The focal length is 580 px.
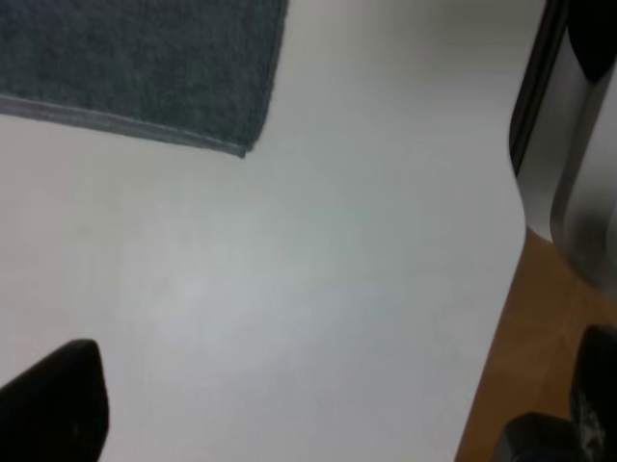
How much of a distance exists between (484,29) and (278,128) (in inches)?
4.11

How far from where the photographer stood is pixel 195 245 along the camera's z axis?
0.302 m

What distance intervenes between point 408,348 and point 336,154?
0.110m

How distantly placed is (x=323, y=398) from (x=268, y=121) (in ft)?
0.493

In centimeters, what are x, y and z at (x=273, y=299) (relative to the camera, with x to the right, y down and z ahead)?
(-2.1, 3.4, 30.6)

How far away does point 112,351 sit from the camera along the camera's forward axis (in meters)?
0.318

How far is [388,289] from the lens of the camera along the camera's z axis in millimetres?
302

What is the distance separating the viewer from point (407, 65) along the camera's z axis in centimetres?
27.2

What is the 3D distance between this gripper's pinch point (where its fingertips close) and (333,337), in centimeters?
18.7

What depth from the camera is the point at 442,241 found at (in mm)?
293

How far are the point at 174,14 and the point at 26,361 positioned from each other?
0.665ft

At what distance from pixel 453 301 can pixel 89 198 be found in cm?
19.3

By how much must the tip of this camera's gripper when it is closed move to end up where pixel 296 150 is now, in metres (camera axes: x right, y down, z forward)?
(-0.011, -0.071, 0.163)

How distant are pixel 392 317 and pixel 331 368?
0.143ft

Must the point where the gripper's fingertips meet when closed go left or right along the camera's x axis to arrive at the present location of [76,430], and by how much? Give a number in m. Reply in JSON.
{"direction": "left", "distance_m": 0.048}

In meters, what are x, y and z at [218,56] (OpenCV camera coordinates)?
(-0.044, -0.083, 0.273)

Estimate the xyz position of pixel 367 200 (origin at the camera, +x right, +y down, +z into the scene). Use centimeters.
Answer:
(2.7, -1.7, 29.0)

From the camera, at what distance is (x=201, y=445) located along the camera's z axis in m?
0.329

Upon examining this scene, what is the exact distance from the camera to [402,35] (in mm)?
269

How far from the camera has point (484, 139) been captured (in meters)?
0.278

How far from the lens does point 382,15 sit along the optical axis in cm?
26.7

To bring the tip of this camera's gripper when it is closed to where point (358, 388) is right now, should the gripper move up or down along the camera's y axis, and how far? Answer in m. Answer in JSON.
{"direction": "down", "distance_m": 0.053}
